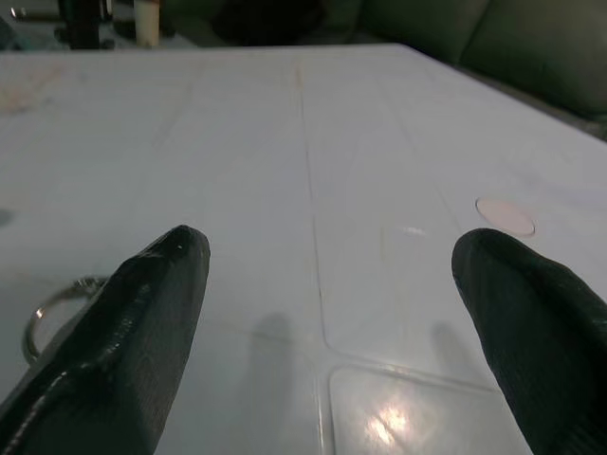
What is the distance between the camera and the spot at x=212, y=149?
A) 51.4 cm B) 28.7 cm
B) 28.7 cm
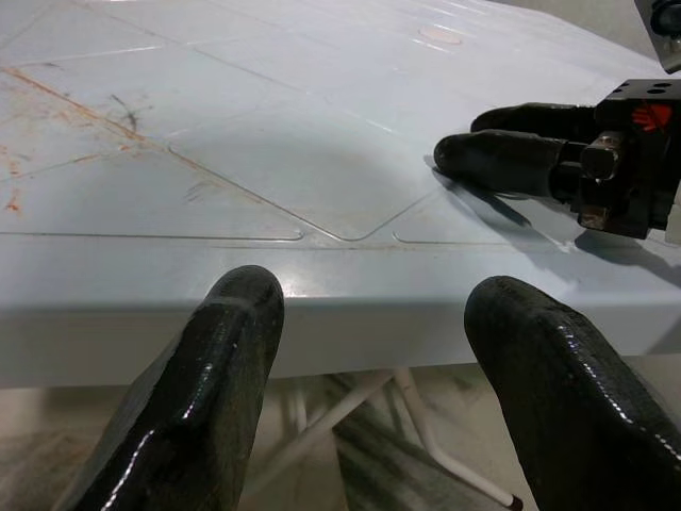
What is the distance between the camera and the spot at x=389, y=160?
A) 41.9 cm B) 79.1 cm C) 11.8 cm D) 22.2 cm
D) 22.2 cm
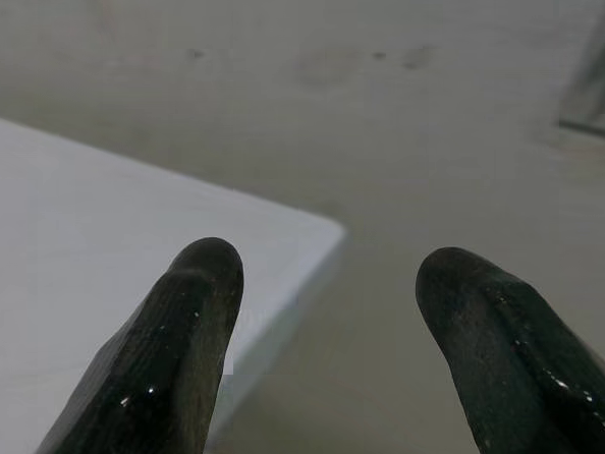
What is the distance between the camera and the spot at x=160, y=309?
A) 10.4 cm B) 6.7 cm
B) 6.7 cm
